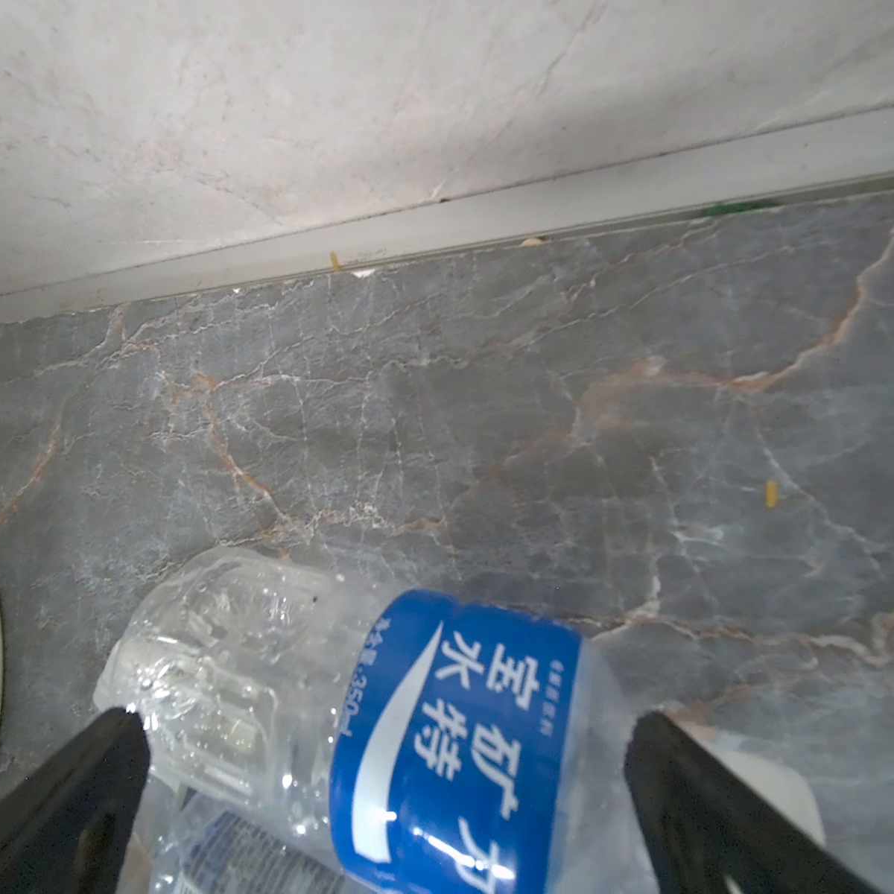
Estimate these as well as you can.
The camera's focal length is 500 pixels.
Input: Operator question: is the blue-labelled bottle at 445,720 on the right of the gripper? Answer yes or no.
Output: Yes
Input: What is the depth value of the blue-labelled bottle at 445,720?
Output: 0.100 metres
